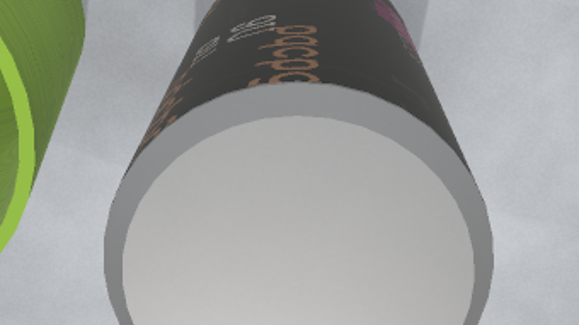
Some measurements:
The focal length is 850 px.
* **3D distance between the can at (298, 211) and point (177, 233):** 2.0 cm.
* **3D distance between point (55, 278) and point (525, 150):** 15.7 cm.
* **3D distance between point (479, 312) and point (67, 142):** 15.9 cm.
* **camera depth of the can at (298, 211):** 13.7 cm.
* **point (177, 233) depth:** 13.9 cm.
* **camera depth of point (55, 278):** 28.4 cm.
